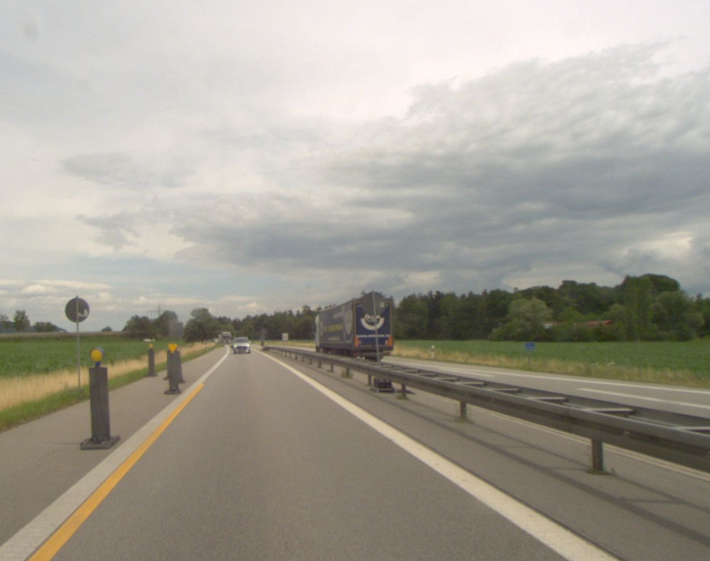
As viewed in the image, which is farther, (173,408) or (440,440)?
(173,408)

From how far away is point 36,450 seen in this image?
25.5 feet

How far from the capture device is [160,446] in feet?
27.2

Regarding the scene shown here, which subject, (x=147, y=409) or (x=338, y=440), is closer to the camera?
(x=338, y=440)

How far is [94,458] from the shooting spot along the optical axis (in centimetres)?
720

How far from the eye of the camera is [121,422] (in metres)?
10.7

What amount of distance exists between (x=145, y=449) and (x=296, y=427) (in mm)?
2987

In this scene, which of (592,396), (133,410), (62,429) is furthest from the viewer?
(592,396)

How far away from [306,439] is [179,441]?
2100 millimetres

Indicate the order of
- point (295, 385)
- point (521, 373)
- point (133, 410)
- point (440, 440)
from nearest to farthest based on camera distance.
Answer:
point (440, 440) → point (133, 410) → point (295, 385) → point (521, 373)

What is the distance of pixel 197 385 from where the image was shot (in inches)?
748

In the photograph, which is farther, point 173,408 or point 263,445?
point 173,408

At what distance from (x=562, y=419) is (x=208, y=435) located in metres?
5.46

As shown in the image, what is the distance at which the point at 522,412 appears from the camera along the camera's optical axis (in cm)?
775

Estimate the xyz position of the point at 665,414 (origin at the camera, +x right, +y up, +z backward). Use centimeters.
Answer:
(648, -293, -1325)

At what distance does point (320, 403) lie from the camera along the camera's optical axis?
1351 centimetres

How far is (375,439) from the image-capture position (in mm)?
8877

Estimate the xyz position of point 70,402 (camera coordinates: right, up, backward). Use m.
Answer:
(-7.44, -3.12, -13.23)

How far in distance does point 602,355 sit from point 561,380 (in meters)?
62.3

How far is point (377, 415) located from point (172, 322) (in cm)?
4069

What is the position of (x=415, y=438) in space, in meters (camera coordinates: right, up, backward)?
(0.93, -2.56, -9.18)

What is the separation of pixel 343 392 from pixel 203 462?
9.35 m

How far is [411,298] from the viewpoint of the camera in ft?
112
